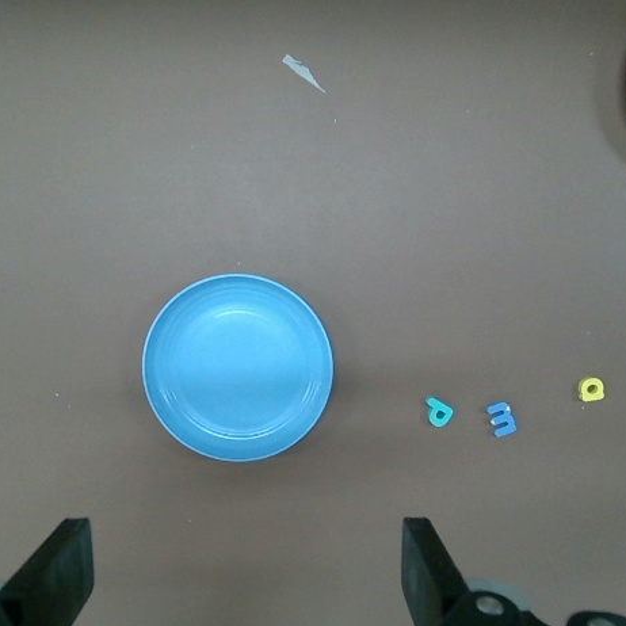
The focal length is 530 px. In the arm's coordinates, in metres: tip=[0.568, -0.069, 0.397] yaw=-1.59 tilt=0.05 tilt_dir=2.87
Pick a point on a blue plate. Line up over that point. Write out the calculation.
Blue plate: at (237, 355)
Going straight down, the gripper lands at: (277, 337)
Error right in the image ~ -0.043 m
Error up in the image ~ -0.019 m
Image right, in the arm's axes = (cos(yaw), sin(yaw)) = (cos(-1.59), sin(-1.59)) = (-0.019, -1.000)
Image up, in the arm's axes = (-sin(yaw), cos(yaw)) = (1.000, -0.019)
Move = error right * image right + error up * image up = -0.043 * (-0.019, -1.000) + (-0.019) * (1.000, -0.019) = (-0.018, 0.043) m
Goal = tip + move = (0.568, -0.069) + (-0.018, 0.043) = (0.550, -0.026) m
Length of the move = sqrt((-0.018)**2 + 0.043**2) = 0.047 m
Lined up to begin with (within 0.02 m)? 0.047 >= 0.02, so no
